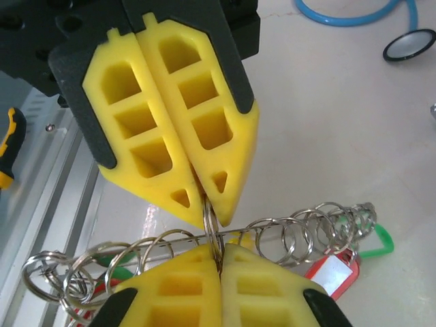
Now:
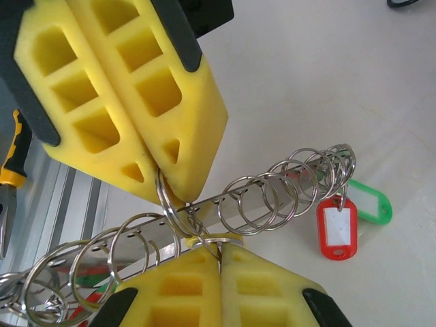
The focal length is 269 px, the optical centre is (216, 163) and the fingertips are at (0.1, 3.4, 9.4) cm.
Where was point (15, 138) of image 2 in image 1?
[7, 137]
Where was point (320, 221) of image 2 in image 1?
[316, 266]
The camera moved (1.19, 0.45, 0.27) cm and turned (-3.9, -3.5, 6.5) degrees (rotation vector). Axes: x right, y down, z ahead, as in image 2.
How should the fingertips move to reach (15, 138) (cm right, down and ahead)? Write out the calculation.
Same point in image 1: (7, 137)
Lens distortion: small
Corrected for the turn = (7, 137) rotated by (3.9, 3.5, -6.5) degrees = (29, 142)
Shift in x = 29 − 15 = 14 px
Pixels from centre = 29 − 216 = -187 px
Depth = (focal length × move right − pixels from centre × move ahead) ÷ shift = (269 × 1.19 − (-187) × 0.27) ÷ 14 = (320.11 − (-50.49)) ÷ 14 = 370.6 ÷ 14 = 26.5 cm
Right of the camera ≈ -20.2 cm
Down from the camera ≈ -2.5 cm
From the fingertips = (right, down, depth) − fingertips = (-20.2, -2.5, 26.5) − (0.1, 3.4, 9.4) = (-20.3, -5.9, 17.1) cm
Between the fingers? no
